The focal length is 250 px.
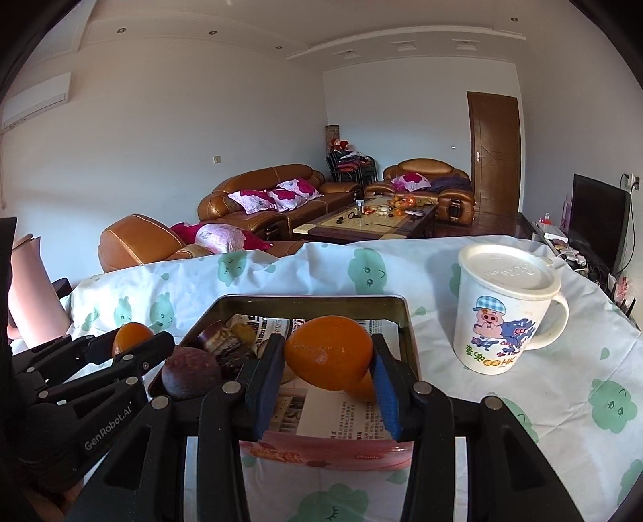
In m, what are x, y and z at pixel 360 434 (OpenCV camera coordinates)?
(0.026, 0.114, 0.150)

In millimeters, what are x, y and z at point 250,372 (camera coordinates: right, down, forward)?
(-27, 35, 83)

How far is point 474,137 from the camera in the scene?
2981 millimetres

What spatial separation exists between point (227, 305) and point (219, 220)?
7.108ft

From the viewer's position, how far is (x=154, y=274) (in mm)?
306

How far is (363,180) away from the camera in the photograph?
3.732 metres

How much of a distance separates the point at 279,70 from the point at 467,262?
13.809ft

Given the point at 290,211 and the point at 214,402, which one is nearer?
the point at 214,402

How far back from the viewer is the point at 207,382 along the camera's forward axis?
15.4 centimetres

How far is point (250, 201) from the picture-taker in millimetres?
2281

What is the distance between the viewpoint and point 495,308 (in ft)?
0.482

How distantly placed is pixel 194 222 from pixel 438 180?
318.6 centimetres

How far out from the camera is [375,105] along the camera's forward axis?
3.487 m

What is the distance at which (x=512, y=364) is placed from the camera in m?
0.167

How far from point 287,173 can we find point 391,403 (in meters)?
3.403

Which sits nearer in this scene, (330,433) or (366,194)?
(330,433)

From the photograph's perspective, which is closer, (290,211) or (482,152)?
(290,211)

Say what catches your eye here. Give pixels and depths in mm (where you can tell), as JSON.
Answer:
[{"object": "held orange", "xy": [362, 388]}, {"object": "box", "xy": [322, 454], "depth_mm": 116}, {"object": "pink jug", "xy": [30, 289]}]
